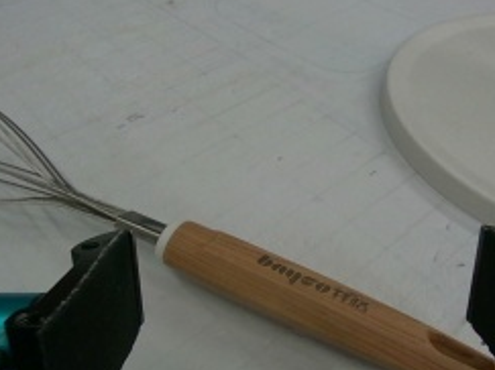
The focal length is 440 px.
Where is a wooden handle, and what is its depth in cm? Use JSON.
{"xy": [314, 303], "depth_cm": 13.8}
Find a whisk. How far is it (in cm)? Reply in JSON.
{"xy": [282, 289], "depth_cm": 14.1}
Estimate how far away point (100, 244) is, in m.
0.086
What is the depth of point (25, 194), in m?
0.196
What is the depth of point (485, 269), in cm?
9.6
